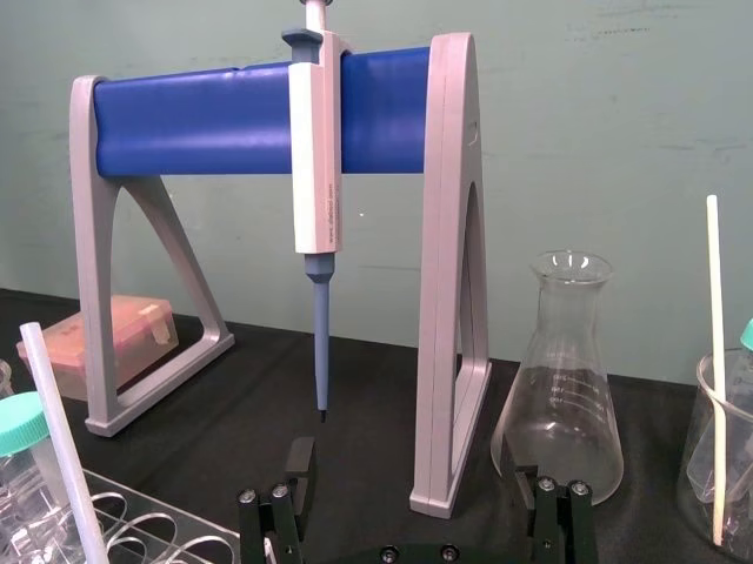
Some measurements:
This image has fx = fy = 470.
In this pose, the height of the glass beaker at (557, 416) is 14.8 cm.
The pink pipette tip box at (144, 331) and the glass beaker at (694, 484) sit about 47.7 cm from each other.
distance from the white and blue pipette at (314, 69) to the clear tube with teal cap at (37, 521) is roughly 26.5 cm
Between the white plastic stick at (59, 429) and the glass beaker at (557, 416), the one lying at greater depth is the glass beaker.
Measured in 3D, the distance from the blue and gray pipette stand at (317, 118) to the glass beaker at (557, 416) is 21.3 cm.
